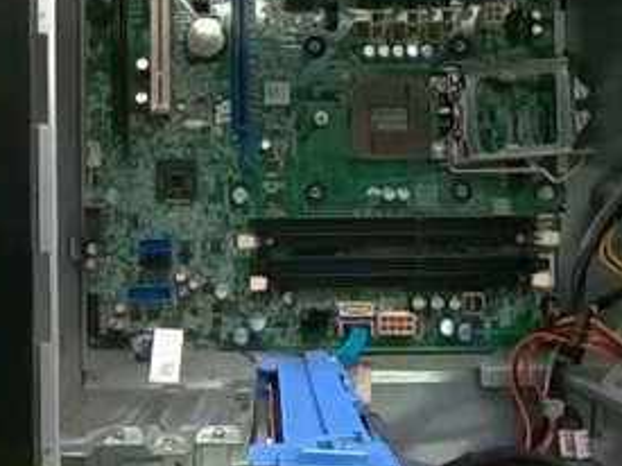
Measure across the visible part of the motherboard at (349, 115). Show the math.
Real size: about 24.3 cm
Opposite edges: (87, 114), (574, 117)
Apparent size = sqrt((574 - 87)^2 + (117 - 114)^2) = 487 px
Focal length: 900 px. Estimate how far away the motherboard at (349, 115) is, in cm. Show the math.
Distance = focal length * real size / apparent size = 900 * 24.3 / 487 = 44.9 cm
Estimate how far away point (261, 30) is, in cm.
46.0
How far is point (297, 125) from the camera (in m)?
0.460
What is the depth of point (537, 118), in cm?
45.8
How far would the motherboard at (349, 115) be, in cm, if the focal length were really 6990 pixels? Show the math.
Distance = focal length * real size / apparent size = 6990 * 24.3 / 487 = 348.8 cm
